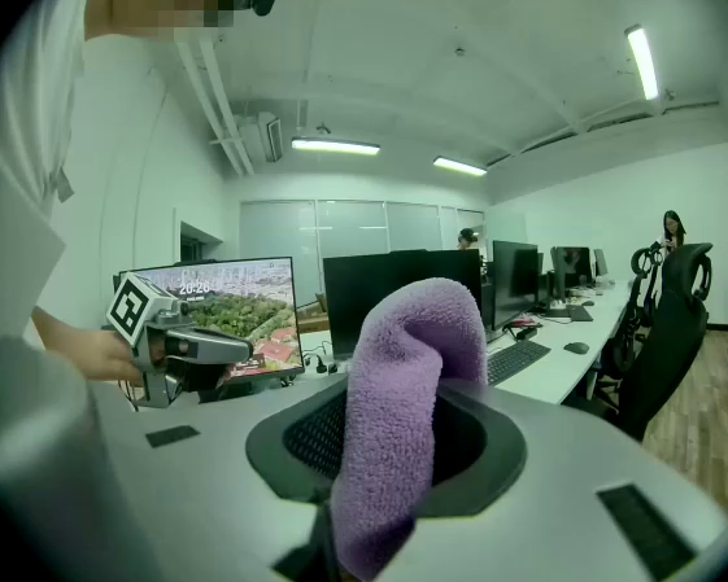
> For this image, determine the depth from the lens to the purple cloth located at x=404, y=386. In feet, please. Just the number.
0.2
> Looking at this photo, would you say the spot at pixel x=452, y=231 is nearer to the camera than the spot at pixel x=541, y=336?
No.
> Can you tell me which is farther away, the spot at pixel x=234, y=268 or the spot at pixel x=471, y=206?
spot at pixel x=471, y=206
